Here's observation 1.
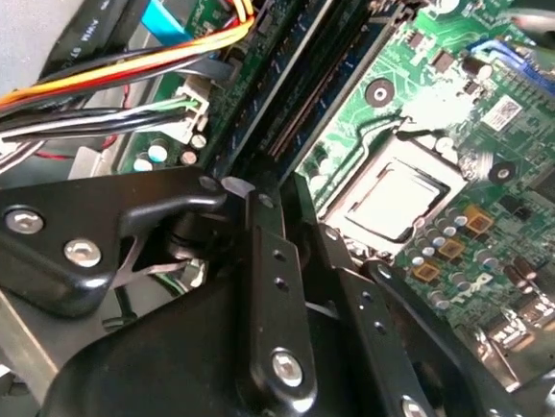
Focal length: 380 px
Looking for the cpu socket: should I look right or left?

right

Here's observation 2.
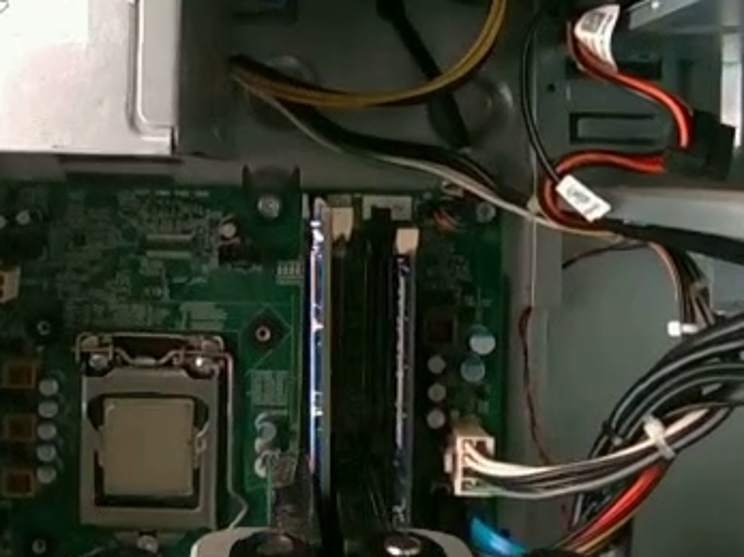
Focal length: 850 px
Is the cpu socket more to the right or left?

left

